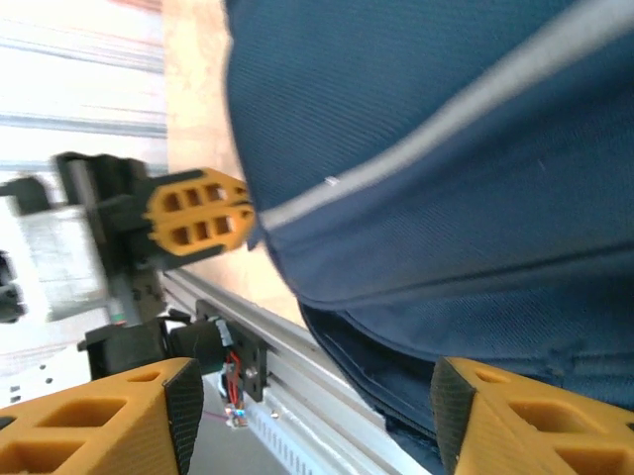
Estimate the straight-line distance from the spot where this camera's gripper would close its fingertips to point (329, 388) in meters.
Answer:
0.25

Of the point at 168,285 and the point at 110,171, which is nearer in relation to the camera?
the point at 110,171

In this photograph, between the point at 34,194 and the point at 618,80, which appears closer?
the point at 618,80

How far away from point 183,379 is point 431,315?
0.11 meters

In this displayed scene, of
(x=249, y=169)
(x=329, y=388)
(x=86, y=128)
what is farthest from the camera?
(x=86, y=128)

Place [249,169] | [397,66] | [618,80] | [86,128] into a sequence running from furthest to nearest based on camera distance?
[86,128]
[249,169]
[397,66]
[618,80]

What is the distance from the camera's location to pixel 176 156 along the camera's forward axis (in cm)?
63.0

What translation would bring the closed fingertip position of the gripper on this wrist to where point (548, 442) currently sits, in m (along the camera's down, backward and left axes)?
(-0.004, 0.036, -0.034)

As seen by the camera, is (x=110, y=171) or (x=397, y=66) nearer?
(x=397, y=66)

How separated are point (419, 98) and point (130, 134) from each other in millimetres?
690

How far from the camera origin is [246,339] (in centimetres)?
42.6

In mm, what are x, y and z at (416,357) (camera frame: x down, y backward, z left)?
(54, -170, -43)

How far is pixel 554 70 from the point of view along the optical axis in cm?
8.9

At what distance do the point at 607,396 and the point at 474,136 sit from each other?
89mm

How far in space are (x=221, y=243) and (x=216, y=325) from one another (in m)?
0.28

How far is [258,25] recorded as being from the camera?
0.633 ft

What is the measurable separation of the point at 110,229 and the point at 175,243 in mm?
33

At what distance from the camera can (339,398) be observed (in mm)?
313

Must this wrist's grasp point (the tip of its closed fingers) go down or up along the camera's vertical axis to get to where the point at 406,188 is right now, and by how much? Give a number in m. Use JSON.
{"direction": "up", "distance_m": 0.052}

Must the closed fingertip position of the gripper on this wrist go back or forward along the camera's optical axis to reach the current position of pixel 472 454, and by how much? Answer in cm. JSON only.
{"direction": "back", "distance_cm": 2.2}

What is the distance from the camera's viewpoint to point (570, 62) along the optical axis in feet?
0.28

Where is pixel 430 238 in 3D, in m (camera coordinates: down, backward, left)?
(0.001, -0.137, -0.039)

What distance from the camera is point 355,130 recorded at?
0.484ft

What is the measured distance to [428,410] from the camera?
0.15 metres

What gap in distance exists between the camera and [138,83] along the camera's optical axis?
683 millimetres

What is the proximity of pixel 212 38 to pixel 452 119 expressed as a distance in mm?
455

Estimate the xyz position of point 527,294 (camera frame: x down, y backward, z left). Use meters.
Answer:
(0.019, -0.127, -0.069)
